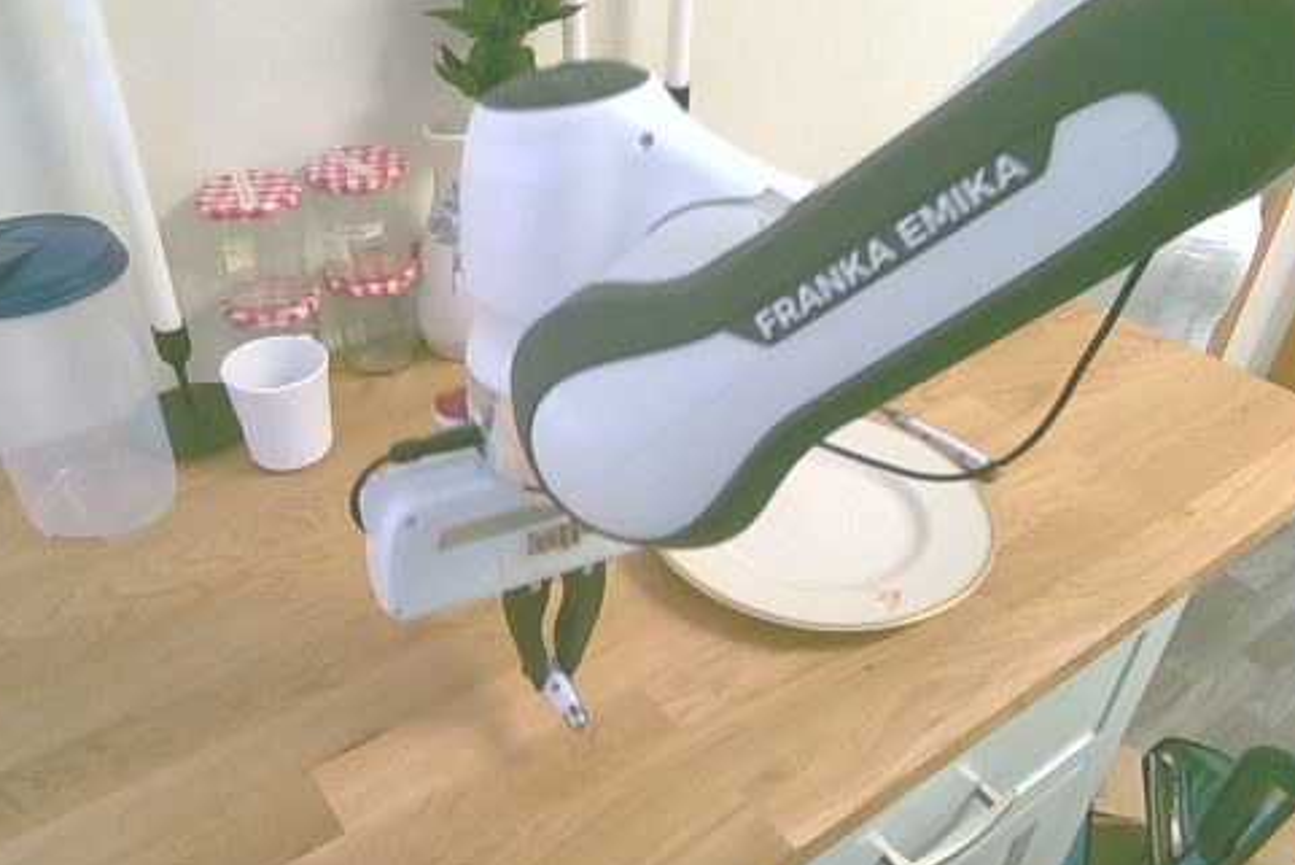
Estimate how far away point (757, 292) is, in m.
0.297
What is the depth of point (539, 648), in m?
0.585
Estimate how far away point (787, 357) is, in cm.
30.3
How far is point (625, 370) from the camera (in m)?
0.321
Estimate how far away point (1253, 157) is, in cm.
24.2
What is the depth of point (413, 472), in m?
0.489
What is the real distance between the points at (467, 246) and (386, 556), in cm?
15.0
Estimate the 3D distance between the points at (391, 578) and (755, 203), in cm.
24.3
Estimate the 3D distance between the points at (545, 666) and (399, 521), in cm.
15.6
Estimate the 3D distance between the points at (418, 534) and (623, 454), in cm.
18.8
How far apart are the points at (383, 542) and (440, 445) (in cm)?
5.2
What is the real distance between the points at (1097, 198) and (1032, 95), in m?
0.029
